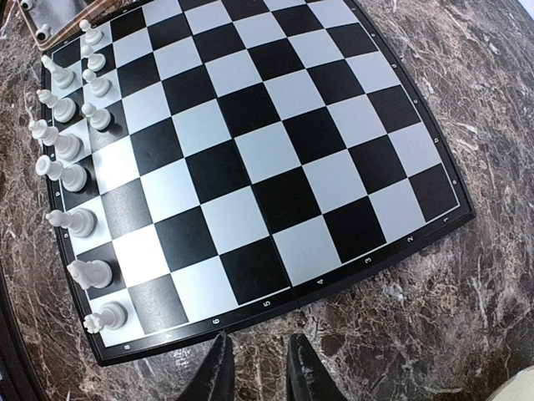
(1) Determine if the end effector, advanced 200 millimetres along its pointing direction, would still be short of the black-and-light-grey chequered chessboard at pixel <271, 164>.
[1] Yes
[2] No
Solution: 2
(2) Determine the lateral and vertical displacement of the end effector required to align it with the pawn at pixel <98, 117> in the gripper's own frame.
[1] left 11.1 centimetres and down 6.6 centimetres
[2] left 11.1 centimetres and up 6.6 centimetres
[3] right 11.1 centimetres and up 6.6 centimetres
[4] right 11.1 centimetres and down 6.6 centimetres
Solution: 2
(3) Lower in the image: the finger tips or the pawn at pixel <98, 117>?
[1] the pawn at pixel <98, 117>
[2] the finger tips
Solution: 2
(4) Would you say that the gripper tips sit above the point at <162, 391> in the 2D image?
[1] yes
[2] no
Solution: 1
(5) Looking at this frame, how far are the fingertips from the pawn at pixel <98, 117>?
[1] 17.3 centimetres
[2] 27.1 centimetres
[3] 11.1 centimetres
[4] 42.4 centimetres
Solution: 1
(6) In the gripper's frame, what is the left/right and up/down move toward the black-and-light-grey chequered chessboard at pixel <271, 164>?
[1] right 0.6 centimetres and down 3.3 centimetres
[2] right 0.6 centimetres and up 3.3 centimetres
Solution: 2
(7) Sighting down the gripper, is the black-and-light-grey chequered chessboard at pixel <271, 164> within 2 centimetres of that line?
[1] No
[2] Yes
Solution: 1
